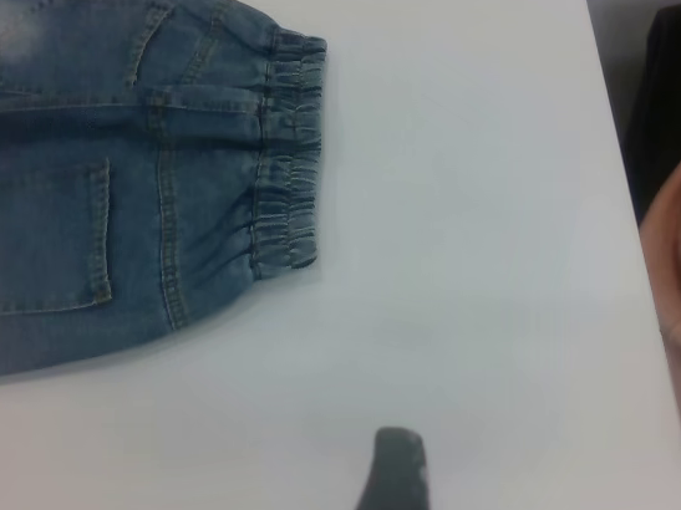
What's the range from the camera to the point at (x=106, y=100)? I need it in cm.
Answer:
The point at (x=106, y=100) sits about 54.0cm away.
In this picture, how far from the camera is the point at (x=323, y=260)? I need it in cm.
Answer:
50.0cm or so.
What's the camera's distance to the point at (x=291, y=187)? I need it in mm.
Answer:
That's 521mm.
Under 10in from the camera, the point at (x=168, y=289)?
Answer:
No.
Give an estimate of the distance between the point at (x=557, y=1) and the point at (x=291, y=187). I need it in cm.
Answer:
Best guess: 28.8cm.
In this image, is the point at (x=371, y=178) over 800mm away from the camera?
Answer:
No.
